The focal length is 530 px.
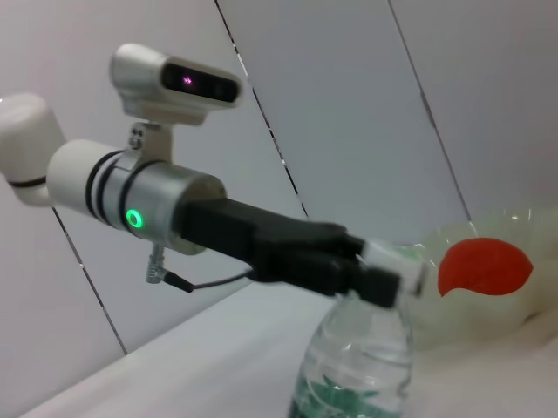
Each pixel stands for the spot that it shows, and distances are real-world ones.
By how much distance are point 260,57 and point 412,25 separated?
366mm

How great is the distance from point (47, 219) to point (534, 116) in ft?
2.244

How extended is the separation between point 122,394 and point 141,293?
0.702 ft

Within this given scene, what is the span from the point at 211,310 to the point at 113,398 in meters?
0.246

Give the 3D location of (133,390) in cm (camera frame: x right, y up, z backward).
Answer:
(-19.7, -23.5, -69.3)

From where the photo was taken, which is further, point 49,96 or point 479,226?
point 49,96

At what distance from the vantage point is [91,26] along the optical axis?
33.66 inches

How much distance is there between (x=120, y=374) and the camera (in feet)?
2.563

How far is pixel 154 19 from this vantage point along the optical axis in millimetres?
905

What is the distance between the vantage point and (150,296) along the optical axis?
888 millimetres

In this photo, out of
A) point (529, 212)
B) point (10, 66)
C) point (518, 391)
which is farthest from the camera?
point (10, 66)

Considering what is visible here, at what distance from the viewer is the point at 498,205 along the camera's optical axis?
0.625 meters

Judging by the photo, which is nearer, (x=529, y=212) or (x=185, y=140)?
(x=529, y=212)

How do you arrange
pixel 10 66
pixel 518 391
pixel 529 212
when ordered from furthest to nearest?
pixel 10 66 > pixel 529 212 > pixel 518 391

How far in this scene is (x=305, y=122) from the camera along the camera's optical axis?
892 millimetres

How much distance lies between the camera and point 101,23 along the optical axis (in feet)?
2.830

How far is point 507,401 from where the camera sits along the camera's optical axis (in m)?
0.375

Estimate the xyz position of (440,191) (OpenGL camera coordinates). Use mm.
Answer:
(204, 25, -693)

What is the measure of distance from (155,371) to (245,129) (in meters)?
0.460

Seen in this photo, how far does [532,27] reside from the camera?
0.501 m

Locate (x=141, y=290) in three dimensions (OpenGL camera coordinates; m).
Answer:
(-0.238, -0.134, -0.882)

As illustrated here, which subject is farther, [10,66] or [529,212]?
[10,66]

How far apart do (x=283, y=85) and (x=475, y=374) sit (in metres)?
0.609
